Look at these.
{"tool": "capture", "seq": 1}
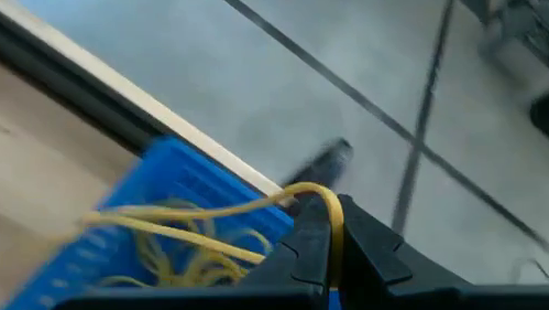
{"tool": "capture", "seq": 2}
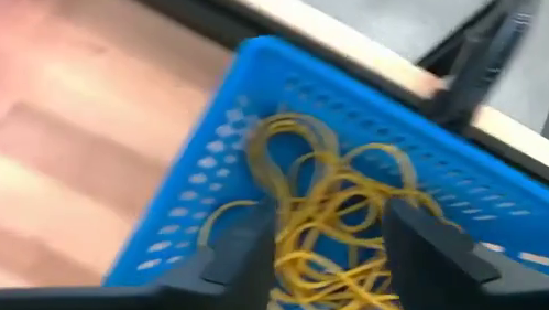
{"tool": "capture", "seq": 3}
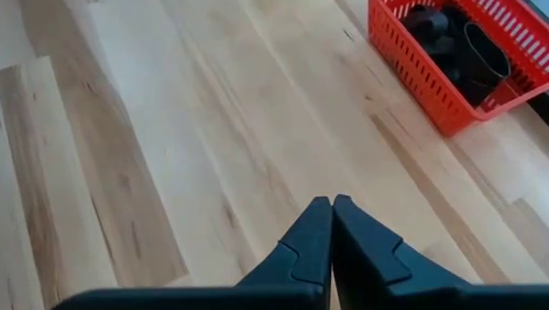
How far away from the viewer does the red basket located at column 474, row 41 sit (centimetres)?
Estimated at 28.7 cm.
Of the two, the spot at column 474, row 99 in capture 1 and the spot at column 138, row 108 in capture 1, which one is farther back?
The spot at column 474, row 99 in capture 1 is deeper.
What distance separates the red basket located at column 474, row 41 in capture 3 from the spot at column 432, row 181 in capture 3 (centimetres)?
About 12.5 cm, straight-line.
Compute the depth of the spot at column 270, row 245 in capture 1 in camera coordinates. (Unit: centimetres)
Estimated at 20.6 cm.
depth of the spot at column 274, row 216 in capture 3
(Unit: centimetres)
Looks like 26.2 cm.
